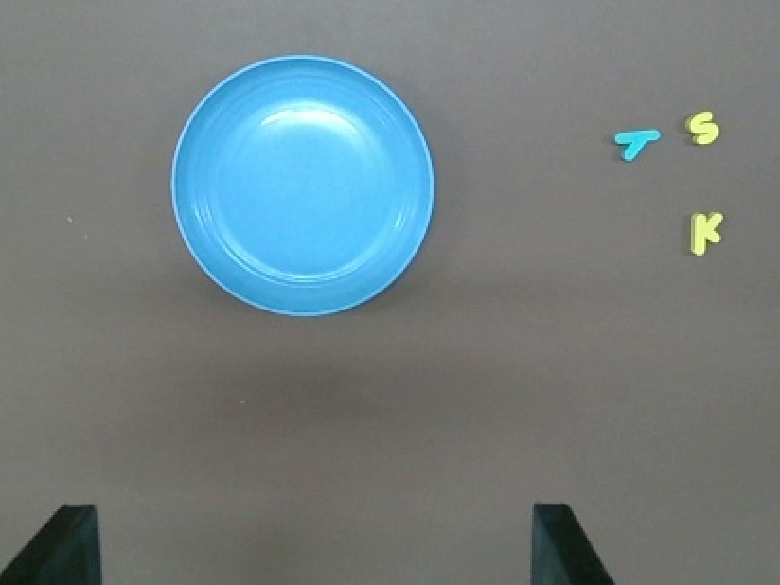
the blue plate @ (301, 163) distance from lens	57cm.
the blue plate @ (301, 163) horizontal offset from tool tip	4cm left.
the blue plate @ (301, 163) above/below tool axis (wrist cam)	9cm up.
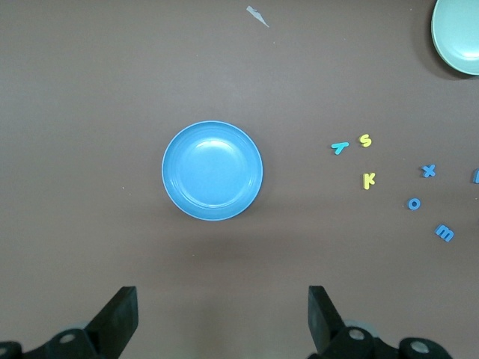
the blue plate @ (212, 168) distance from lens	58cm.
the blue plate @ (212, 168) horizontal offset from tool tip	5cm left.
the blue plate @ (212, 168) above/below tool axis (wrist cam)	5cm up.
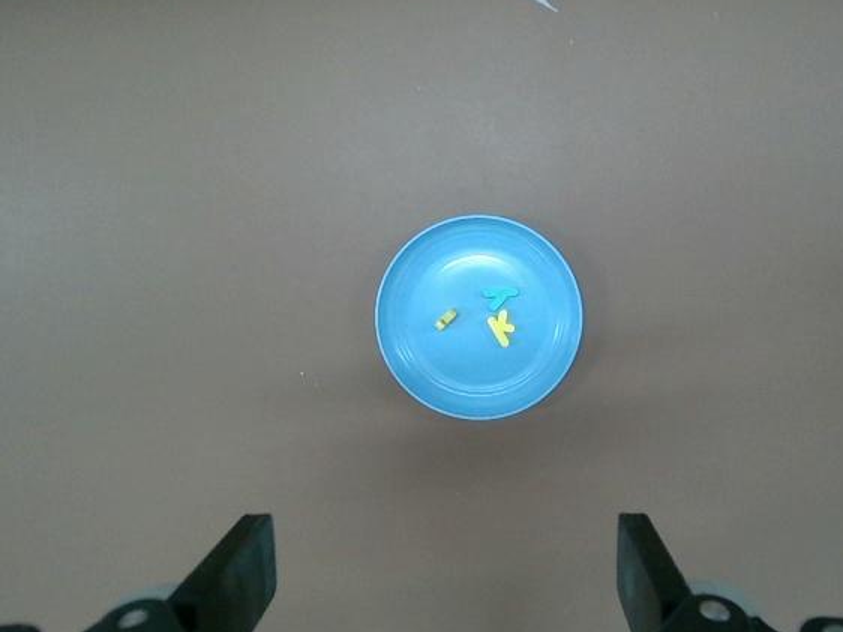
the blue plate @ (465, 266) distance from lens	57cm.
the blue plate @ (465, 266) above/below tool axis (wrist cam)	7cm up.
